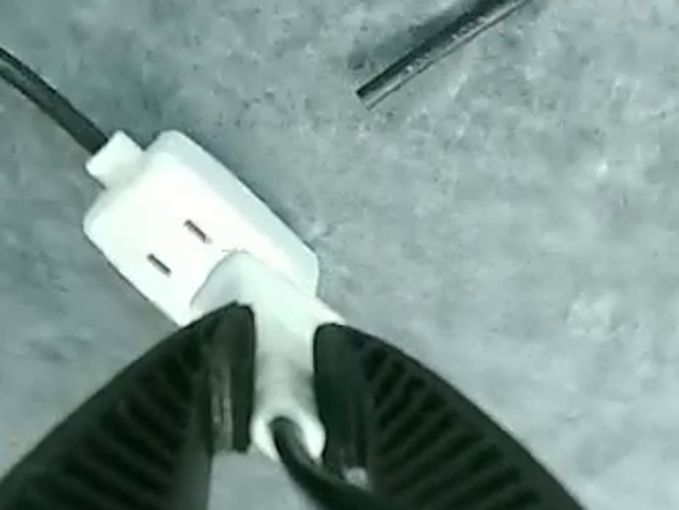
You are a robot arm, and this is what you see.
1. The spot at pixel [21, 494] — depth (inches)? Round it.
The spot at pixel [21, 494] sits about 4 in away.
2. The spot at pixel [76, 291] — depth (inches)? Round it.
The spot at pixel [76, 291] sits about 9 in away.
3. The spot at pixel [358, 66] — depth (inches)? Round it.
The spot at pixel [358, 66] sits about 8 in away.
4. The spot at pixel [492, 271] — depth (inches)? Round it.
The spot at pixel [492, 271] sits about 9 in away.
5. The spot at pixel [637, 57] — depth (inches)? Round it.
The spot at pixel [637, 57] sits about 8 in away.
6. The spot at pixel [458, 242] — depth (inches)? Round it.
The spot at pixel [458, 242] sits about 9 in away.
